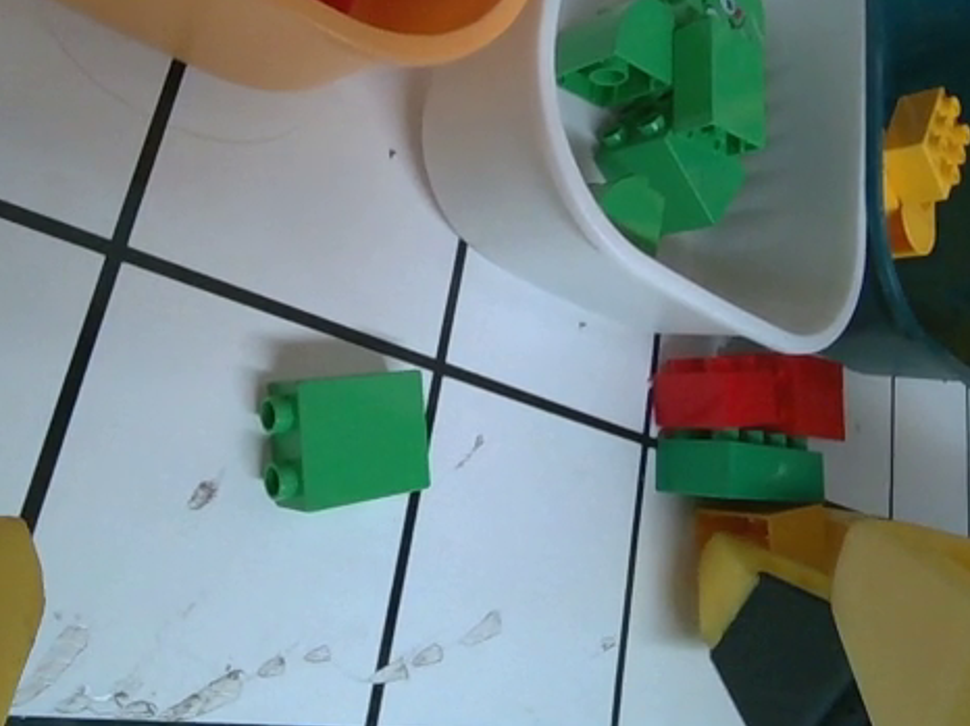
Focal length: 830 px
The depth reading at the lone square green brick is 205 mm.
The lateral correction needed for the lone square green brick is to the left.
